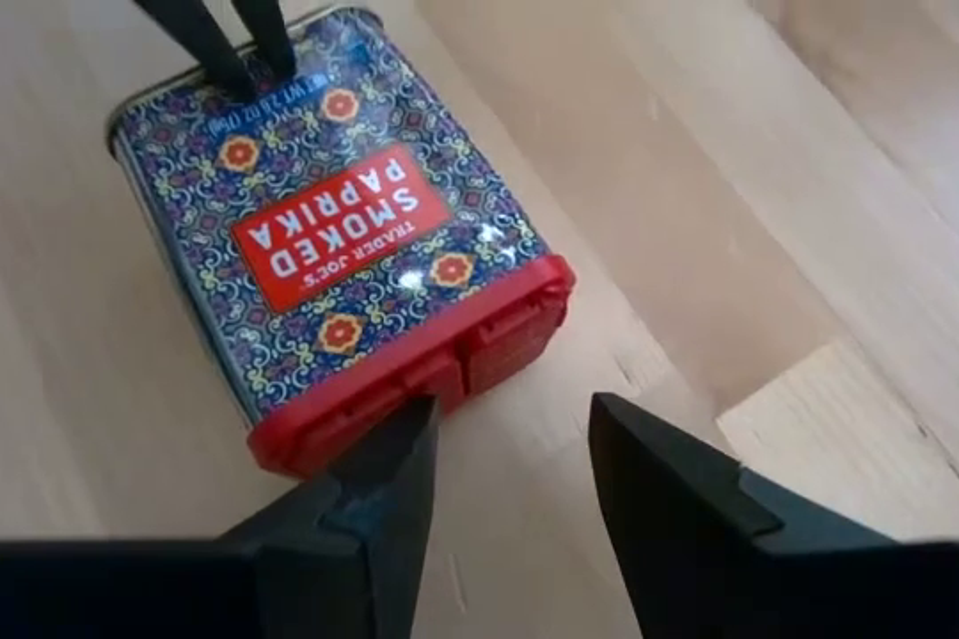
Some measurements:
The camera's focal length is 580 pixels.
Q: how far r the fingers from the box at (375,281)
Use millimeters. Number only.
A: 38
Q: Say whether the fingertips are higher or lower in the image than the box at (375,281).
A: lower
